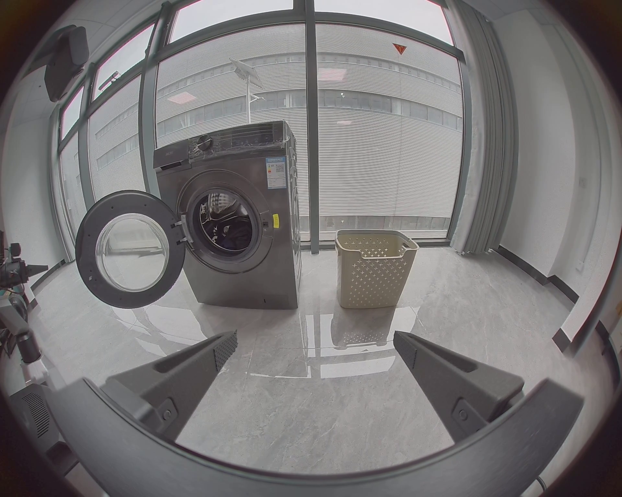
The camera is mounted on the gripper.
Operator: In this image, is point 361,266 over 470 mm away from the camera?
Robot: yes
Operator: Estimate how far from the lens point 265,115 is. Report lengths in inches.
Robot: Looks like 41.0 in.
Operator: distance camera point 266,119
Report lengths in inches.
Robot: The camera is 41.6 in from point 266,119.
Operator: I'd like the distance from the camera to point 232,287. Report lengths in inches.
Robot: It's about 30.6 in away.
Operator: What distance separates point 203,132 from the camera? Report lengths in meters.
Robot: The depth is 1.054 m.
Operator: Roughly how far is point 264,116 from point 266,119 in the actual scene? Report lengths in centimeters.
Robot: About 3.6 cm.
